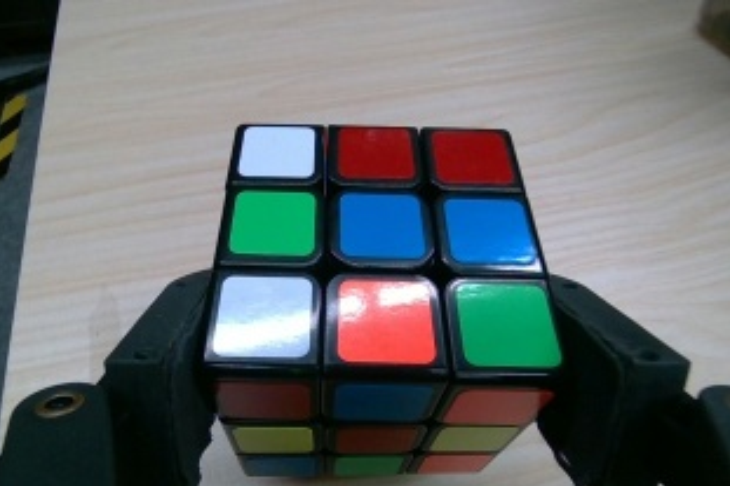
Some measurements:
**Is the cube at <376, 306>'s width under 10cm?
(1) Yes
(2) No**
1

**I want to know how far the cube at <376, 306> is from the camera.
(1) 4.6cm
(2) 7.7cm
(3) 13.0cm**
2

